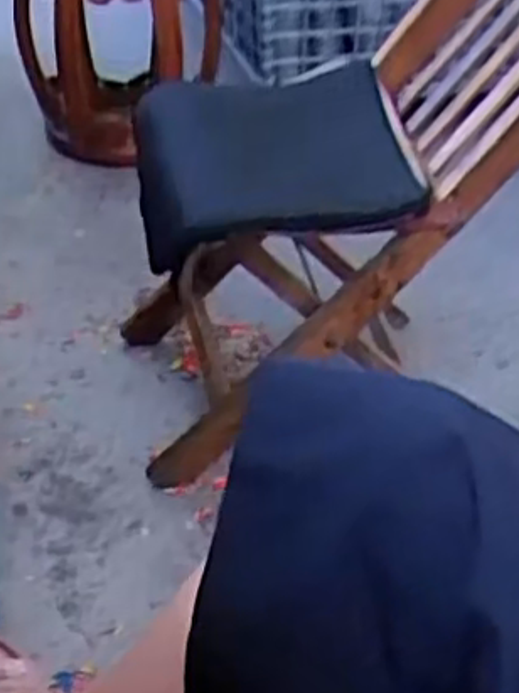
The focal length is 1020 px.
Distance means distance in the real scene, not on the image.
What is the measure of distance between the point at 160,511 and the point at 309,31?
0.92 m

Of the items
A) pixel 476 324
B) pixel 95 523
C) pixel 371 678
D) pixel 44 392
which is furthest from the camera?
pixel 476 324

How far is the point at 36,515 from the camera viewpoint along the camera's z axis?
47.67 inches

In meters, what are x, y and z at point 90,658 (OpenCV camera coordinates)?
(-0.182, 0.333, 1.055)

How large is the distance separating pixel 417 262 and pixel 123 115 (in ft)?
3.08

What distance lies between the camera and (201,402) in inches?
53.98

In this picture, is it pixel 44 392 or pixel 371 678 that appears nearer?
pixel 371 678

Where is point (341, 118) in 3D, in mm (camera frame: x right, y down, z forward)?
(99, -272, 1290)

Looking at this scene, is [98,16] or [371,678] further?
[98,16]

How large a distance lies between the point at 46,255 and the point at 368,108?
606 millimetres

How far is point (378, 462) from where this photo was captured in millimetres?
549

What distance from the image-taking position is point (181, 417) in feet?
4.40

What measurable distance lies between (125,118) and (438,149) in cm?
85.3

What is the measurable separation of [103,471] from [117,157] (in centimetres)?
79.2

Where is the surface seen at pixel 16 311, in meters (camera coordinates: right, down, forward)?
(-0.364, -0.050, 1.542)

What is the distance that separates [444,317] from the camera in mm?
1562

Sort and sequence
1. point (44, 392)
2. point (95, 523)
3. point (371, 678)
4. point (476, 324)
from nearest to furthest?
point (371, 678) → point (95, 523) → point (44, 392) → point (476, 324)

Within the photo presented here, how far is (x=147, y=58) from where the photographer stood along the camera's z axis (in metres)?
1.92

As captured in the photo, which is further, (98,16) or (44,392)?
(98,16)

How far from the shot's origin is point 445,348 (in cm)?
151.5

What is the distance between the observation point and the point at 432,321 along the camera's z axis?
1.55 m

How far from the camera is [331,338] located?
117.4cm

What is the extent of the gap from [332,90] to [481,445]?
0.85m
